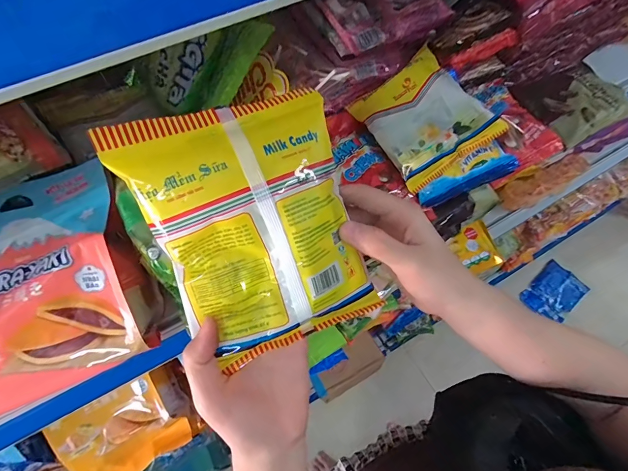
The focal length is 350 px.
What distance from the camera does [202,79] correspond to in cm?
40.0

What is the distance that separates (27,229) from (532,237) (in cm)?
143.7

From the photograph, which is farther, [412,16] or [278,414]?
[412,16]

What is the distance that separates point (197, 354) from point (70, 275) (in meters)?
0.201

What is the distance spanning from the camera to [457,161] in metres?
0.426

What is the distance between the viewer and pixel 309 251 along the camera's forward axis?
0.220 m

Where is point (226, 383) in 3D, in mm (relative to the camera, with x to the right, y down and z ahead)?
(-56, 93, 224)

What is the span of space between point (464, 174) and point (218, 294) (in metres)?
0.342

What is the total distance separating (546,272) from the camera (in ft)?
4.616

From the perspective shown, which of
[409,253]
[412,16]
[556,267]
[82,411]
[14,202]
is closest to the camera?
[409,253]

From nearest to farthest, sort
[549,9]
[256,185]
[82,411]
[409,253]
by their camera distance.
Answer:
[256,185], [409,253], [549,9], [82,411]

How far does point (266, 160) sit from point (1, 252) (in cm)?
31.7

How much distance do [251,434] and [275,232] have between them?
13.0 centimetres

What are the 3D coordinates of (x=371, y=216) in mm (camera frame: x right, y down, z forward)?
(43, -14, 265)

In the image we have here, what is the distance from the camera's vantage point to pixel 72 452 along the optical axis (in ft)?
1.960

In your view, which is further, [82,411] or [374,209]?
[82,411]

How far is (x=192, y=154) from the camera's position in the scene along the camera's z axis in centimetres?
20.2

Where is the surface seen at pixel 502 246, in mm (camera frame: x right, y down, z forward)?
(648, 38, 1216)

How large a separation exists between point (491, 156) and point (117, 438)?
739 millimetres

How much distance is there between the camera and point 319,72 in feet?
1.382

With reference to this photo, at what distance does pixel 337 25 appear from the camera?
40.2 cm

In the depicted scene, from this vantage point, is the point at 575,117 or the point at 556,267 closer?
the point at 575,117

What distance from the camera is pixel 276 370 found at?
0.247 meters
